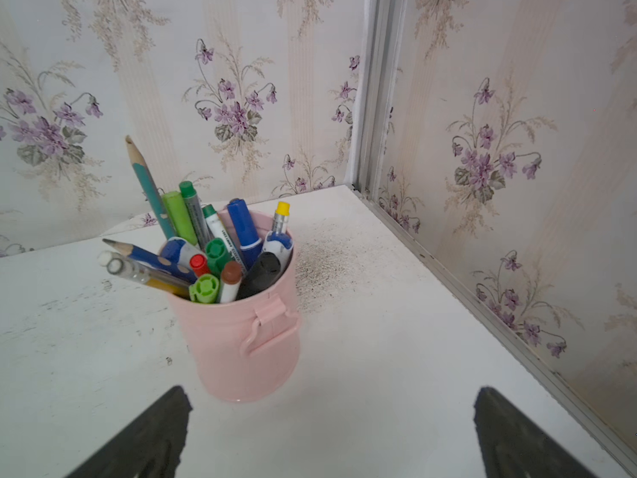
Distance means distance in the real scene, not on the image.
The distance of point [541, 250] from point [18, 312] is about 21.9 inches.
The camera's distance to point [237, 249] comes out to 9.2 inches.
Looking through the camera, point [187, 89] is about 15.5 inches away.
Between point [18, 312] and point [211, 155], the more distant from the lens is point [211, 155].
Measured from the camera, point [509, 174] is 12.9 inches away.
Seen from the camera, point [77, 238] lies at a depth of 16.7 inches.
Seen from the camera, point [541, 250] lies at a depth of 12.3 inches.
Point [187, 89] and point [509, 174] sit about 16.5 inches from each other.
